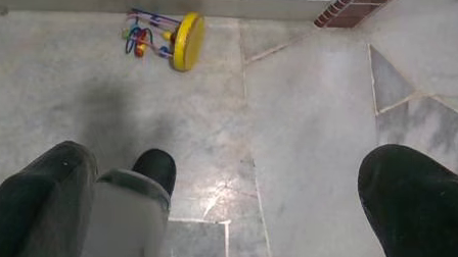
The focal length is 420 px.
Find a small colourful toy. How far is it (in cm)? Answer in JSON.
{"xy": [183, 35], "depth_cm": 57.7}
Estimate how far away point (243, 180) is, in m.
0.654
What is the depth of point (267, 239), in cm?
65.0
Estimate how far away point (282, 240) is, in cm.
65.0
